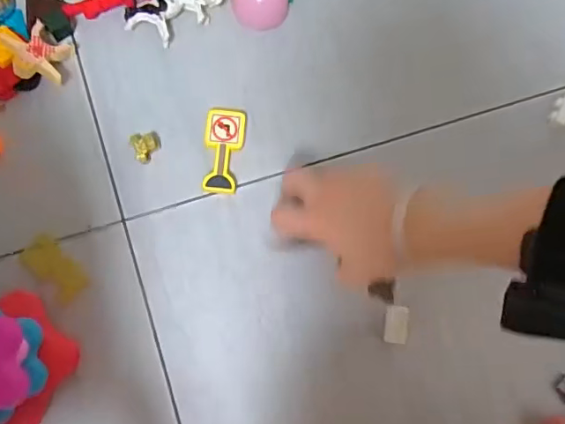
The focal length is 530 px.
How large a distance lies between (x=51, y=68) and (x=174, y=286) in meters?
0.235

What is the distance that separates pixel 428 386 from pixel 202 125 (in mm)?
315

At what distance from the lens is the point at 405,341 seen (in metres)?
0.477

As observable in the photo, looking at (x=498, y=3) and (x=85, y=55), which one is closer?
(x=85, y=55)

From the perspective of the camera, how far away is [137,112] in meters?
0.502

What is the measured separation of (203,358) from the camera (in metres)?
0.466

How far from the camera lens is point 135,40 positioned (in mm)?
508

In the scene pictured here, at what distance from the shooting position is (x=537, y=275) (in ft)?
0.984

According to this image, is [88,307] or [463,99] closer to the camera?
[88,307]

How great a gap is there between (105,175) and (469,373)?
37.5 centimetres

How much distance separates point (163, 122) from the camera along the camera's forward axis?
0.503 metres

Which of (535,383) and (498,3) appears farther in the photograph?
(498,3)

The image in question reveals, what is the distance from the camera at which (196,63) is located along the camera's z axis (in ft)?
1.683

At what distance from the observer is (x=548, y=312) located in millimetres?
322

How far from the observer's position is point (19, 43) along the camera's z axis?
0.475m

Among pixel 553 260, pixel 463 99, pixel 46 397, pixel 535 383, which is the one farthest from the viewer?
pixel 463 99

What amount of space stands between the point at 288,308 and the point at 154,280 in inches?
4.91

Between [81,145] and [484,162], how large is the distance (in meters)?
0.382

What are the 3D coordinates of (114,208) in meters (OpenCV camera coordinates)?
(-0.159, -0.003, 0.485)

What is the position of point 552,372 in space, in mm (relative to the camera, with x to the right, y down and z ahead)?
(236, 141, 486)

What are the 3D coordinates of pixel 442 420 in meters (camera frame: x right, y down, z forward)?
(0.138, 0.182, 0.473)

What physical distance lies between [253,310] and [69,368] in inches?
6.65

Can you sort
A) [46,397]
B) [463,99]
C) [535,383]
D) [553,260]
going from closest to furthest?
1. [553,260]
2. [46,397]
3. [535,383]
4. [463,99]
